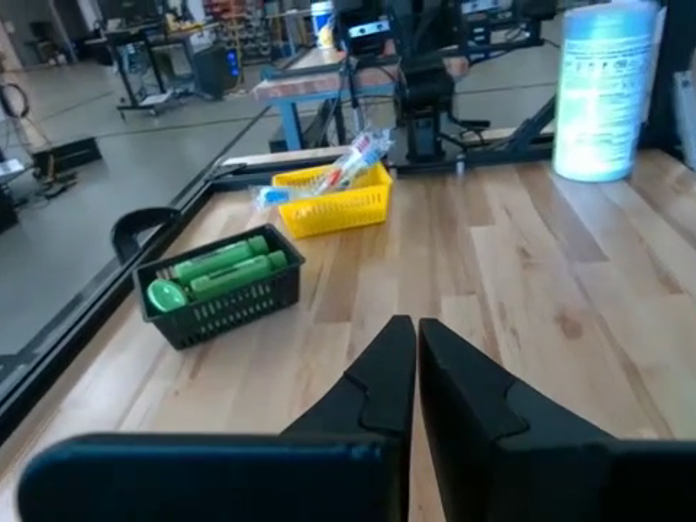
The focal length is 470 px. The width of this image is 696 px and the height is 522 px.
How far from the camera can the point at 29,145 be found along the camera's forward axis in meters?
4.124

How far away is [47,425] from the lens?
40.1 cm

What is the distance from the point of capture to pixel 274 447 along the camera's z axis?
3.5 cm

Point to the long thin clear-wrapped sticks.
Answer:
[348,157]

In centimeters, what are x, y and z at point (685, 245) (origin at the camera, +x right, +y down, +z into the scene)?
(35.5, -1.6, 47.3)

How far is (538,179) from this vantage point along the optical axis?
0.674 m

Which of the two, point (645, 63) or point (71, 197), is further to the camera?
point (71, 197)

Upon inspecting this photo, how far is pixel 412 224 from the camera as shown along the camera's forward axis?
61.3 cm

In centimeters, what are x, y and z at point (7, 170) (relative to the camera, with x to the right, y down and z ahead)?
(-269.3, -71.9, 384.0)

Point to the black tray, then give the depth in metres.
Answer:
(237, 308), 0.459 metres

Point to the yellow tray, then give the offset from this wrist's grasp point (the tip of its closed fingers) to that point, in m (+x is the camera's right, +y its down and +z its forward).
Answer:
(338, 215), offset (-0.027, -0.079, 0.500)

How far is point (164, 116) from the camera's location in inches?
212.10

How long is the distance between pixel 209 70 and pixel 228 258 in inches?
210.13

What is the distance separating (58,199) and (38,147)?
2.684ft

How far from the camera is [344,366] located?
40.5 cm

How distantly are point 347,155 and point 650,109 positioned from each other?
458 millimetres

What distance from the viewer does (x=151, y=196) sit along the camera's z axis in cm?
346.9

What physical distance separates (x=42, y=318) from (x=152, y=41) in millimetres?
3997

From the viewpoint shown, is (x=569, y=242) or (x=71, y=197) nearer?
(x=569, y=242)

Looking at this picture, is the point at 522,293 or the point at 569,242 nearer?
the point at 522,293
